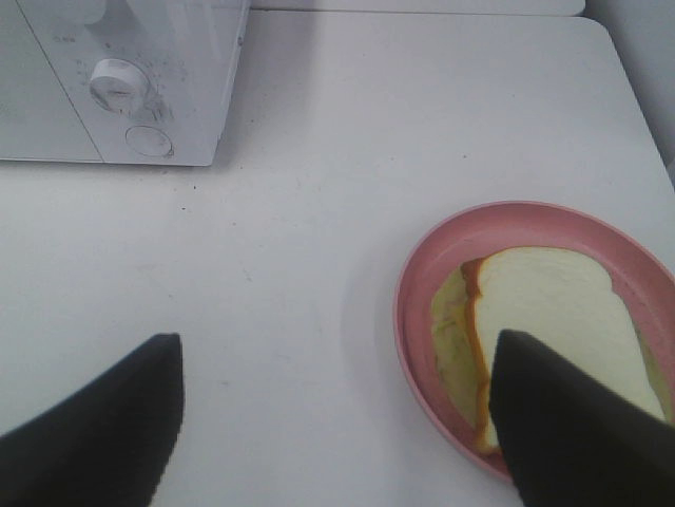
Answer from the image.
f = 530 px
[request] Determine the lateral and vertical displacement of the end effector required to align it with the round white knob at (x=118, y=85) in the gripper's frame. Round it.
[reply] 14 cm left and 4 cm up
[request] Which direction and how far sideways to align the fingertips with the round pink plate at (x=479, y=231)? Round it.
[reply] 12 cm right
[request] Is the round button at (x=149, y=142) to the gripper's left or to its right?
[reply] left
